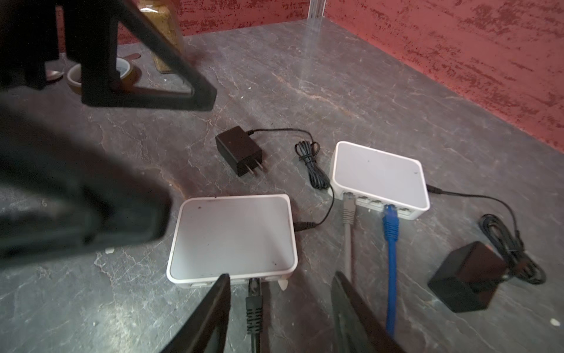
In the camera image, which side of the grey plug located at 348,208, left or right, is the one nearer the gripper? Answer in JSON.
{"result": "left"}
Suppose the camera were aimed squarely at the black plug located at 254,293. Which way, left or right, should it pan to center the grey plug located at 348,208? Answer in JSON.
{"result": "right"}
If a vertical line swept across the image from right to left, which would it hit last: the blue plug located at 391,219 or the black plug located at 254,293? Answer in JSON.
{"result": "the black plug"}
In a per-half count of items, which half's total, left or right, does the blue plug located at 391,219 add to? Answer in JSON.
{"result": "right"}
